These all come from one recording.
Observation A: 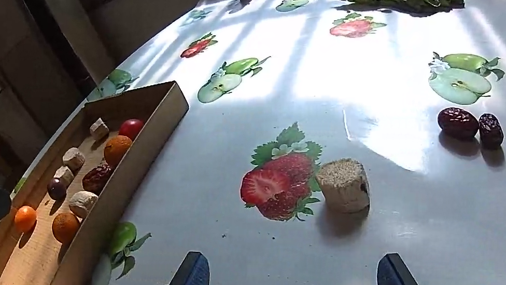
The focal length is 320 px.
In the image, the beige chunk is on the right.
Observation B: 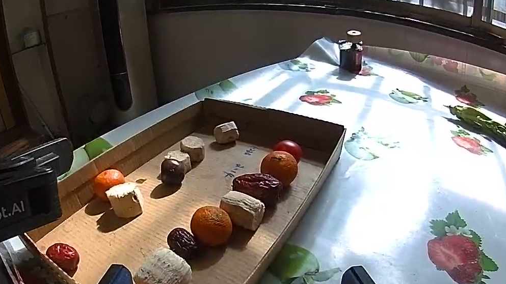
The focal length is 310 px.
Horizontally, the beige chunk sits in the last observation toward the left.
